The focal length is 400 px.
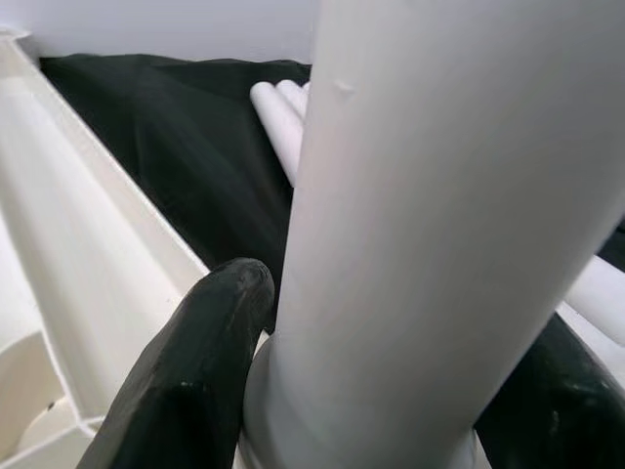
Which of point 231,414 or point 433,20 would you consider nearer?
point 433,20

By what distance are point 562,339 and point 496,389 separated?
1.3 cm

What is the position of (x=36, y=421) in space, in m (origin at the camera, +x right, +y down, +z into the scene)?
(-0.103, 0.072, 0.147)

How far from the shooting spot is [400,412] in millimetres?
57

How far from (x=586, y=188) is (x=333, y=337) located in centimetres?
3.6

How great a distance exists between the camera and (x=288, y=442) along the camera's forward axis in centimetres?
6.5

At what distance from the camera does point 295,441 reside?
0.064 m

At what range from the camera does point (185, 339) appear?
60mm

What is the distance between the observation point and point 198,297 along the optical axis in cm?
6.9

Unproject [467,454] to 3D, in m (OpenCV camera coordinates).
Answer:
(0.026, 0.038, 0.065)

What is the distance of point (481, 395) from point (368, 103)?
4.6 centimetres

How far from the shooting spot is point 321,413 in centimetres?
6.0

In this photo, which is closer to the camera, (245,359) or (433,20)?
(433,20)

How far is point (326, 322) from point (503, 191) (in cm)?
2.8

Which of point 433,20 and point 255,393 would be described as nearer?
point 433,20

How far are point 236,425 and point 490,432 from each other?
4.1cm

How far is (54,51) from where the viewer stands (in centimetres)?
41.8

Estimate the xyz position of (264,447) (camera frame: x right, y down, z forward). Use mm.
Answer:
(-8, 37, 67)

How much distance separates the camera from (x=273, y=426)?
66 mm

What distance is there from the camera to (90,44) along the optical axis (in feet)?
1.394

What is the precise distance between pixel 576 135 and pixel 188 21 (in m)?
0.486
